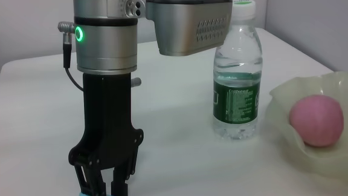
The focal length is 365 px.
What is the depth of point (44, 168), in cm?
47.4
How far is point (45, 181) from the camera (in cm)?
45.2
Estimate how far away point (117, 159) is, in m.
0.36
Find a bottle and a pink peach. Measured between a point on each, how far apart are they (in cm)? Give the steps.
Bottle: at (237, 82), depth ≈ 45.5 cm
Pink peach: at (319, 122), depth ≈ 44.8 cm
Difference across the image ≈ 10.9 cm
Depth difference = 45.5 - 44.8 = 0.7 cm
Straight-line distance = √(difference across the image² + depth difference²) = √(10.9² + 0.7²) = 10.9 cm
